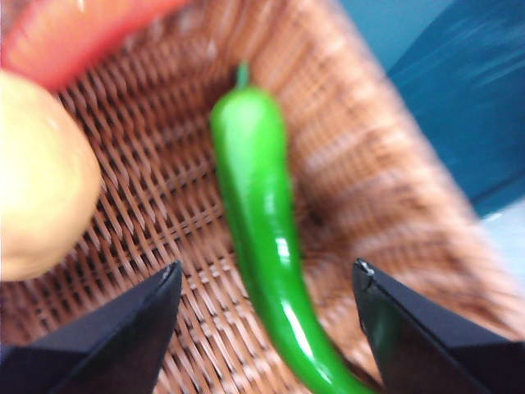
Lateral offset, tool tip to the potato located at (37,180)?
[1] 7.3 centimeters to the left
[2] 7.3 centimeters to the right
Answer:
1
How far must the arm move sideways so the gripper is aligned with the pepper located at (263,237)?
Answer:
0.2 centimeters to the left
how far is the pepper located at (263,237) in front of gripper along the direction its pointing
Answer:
1.4 centimeters
